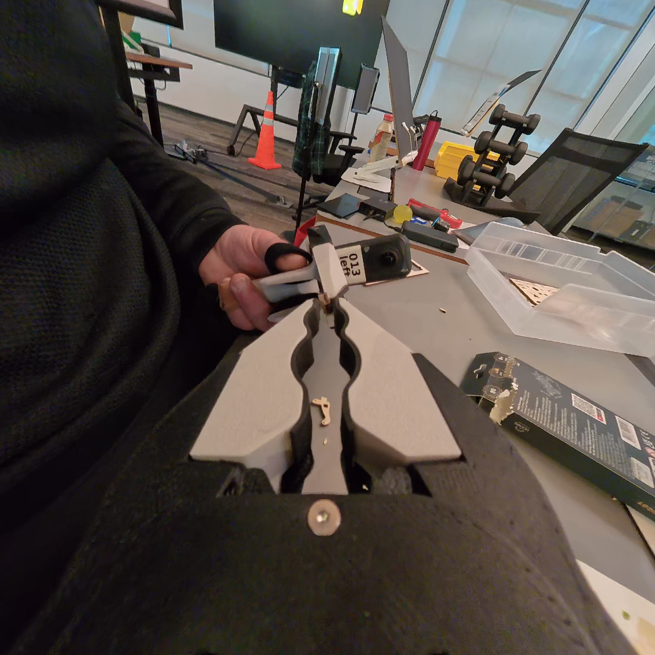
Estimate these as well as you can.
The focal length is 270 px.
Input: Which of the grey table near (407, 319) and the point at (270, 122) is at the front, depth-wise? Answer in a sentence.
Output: I'd say the grey table near (407, 319).
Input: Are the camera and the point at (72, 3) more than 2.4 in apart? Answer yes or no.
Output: yes
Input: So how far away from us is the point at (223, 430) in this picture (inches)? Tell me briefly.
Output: Maybe 2.7 in.
